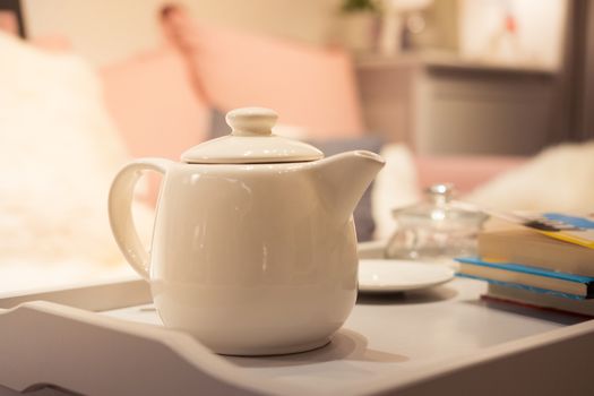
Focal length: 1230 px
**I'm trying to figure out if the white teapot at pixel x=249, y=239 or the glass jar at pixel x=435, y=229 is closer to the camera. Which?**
the white teapot

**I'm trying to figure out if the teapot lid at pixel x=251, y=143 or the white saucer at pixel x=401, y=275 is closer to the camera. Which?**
the teapot lid

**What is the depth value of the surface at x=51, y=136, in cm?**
about 156.3 cm

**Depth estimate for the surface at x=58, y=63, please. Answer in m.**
about 1.697 m

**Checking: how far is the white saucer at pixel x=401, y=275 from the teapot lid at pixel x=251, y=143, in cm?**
about 28.2 cm

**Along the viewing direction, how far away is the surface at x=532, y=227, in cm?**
about 103.8 cm

